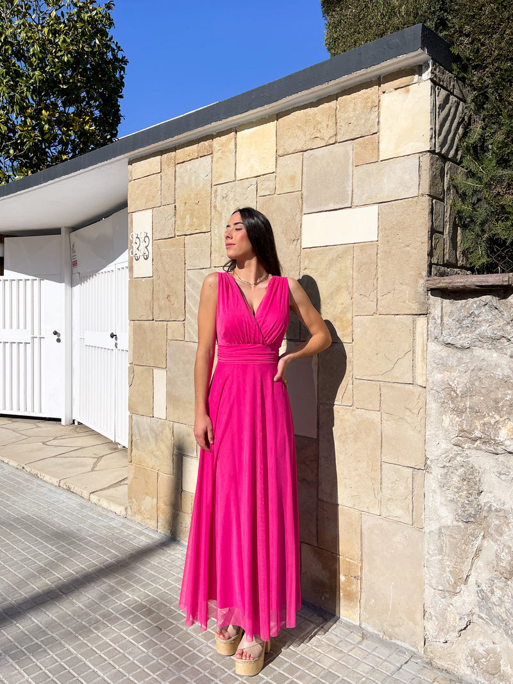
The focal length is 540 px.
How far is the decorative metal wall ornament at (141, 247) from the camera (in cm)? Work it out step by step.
Edge pixels: (140, 231), (140, 259)
True size ≈ 19.9 cm
Apparent size = 259 - 231 = 28 px
Distance from the camera = focal length · true size / apparent size = 540 · 19.9 / 28 = 383.8 cm
